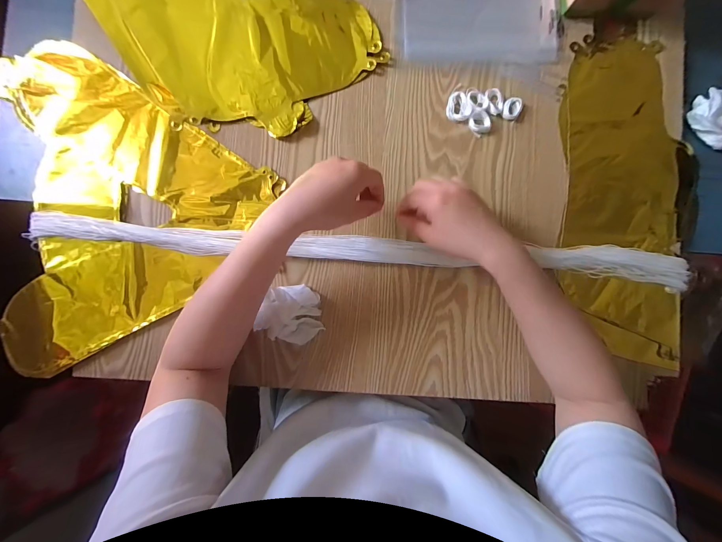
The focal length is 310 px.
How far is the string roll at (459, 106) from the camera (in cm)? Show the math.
Edge pixels: (459, 91), (459, 122)
True span ~ 4.0 cm
Span in pixels = 122 - 91 = 31 px
Depth = focal length * true span / span in pixels = 310 * 4.0 / 31 = 40.0 cm
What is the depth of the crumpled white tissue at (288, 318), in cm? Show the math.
Edge pixels: (253, 326), (324, 326)
True span ~ 8.8 cm
Span in pixels = 324 - 253 = 71 px
Depth = focal length * true span / span in pixels = 310 * 8.8 / 71 = 38.4 cm
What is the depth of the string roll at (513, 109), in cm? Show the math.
Edge pixels: (512, 97), (512, 121)
True span ~ 3.1 cm
Span in pixels = 121 - 97 = 24 px
Depth = focal length * true span / span in pixels = 310 * 3.1 / 24 = 40.0 cm
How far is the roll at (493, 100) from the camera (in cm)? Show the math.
Edge pixels: (493, 88), (497, 115)
True span ~ 3.6 cm
Span in pixels = sqrt((497 - 493)**2 + (115 - 88)**2) = 27 px
Depth = focal length * true span / span in pixels = 310 * 3.6 / 27 = 41.3 cm
